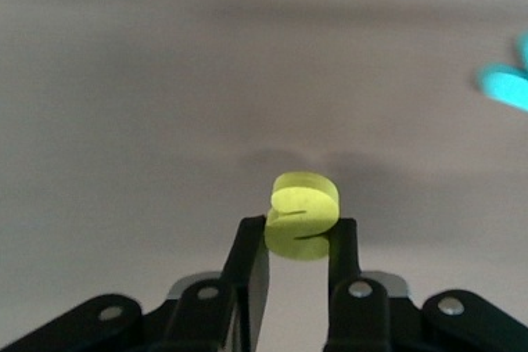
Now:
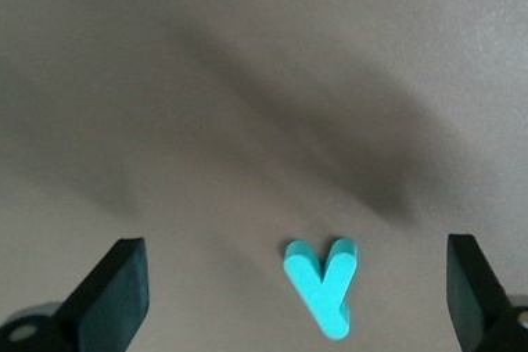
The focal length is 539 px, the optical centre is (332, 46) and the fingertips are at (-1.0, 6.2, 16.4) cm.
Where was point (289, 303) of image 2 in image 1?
[519, 123]
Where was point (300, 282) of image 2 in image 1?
[515, 98]
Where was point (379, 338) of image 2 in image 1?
out of view
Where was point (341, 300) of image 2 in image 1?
out of view
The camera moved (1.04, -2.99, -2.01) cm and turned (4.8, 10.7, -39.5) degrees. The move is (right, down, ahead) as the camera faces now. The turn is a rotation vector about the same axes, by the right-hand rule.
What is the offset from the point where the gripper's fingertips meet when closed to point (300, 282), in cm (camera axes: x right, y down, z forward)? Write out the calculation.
Same point in image 1: (515, 98)
Lens distortion: small
With the camera's turn undone = (515, 98) rotated by (-4.8, -10.7, 39.5) degrees = (331, 209)
Disparity in y = 209 - 282 = -73 px
Pixels from centre = 209 - 46 = 163 px
Depth = (focal length × move down - pixels from centre × move ahead) / disparity = (539 × (-2.99) - 163 × (-2.01)) / (-73) = (-1611.61 - (-327.63)) / (-73) = -1283.98 / (-73) = 17.6 cm
Right of the camera = (x - centre x) × depth / focal length = (300 - 332) × 17.6 / 539 = -1.0 cm
Down from the camera = (y - centre y) × depth / focal length = (282 - 46) × 17.6 / 539 = 7.7 cm
Offset = (right, down, depth) - fingertips = (-1.0, 7.7, 17.6) - (-1.0, 6.2, 16.4) = (0.0, 1.5, 1.2) cm
Between the fingers? maybe
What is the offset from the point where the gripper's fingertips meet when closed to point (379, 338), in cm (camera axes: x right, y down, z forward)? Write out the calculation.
Same point in image 1: out of view, so can't triangulate
Estimated depth ≈ 18.7 cm
Right of the camera ≈ 1.6 cm
Down from the camera ≈ 10.3 cm
Offset = (right, down, depth) - fingertips = (1.6, 10.3, 18.7) - (-1.0, 6.2, 16.4) = (2.6, 4.1, 2.3) cm
Between the fingers? no
